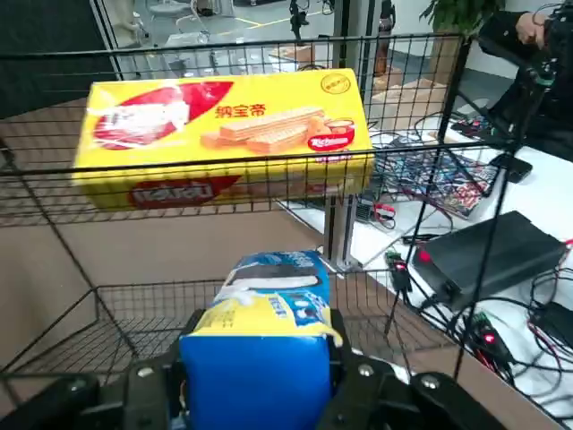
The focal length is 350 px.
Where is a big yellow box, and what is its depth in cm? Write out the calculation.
Pixel: (219, 139)
Endpoints: (78, 148), (367, 132)
Span in the image = √((367 − 78)² + (148 − 132)²) = 289 px
Actual span ≈ 19.6 cm
Depth = focal length × actual span ÷ span in the image = 350 × 19.6 ÷ 289 = 23.7 cm
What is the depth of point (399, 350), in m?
0.531
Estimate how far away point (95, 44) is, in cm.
138.5
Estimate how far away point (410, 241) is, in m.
0.705
